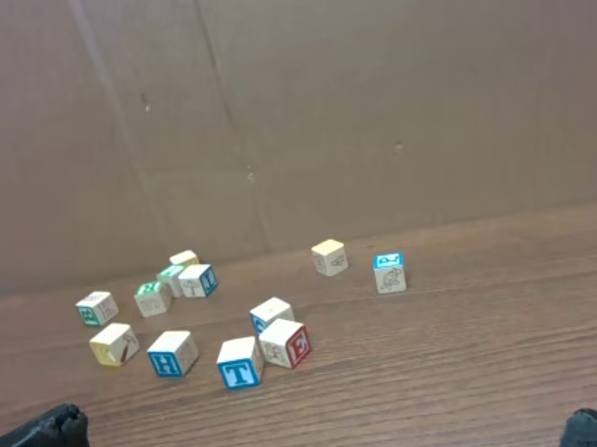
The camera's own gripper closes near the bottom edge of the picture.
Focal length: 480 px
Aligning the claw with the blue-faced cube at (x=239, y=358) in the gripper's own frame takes 8.3 cm to the left and 16.6 cm down.
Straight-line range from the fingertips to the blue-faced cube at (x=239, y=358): 31.3 cm.
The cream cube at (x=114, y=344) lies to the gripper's left.
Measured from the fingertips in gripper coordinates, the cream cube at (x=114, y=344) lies 22.2 cm to the left, 19.8 cm down and 31.9 cm forward.
